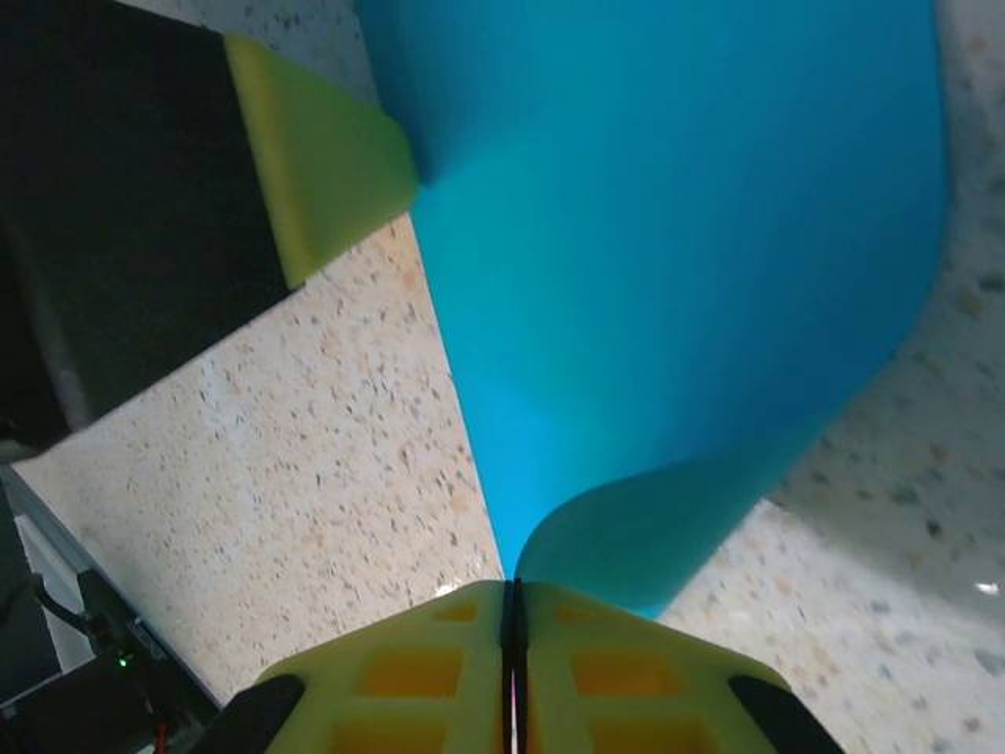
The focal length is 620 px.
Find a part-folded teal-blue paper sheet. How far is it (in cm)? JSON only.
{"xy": [679, 215], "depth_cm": 9.8}
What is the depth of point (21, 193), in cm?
7.3
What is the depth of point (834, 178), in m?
0.083
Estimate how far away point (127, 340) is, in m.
0.081
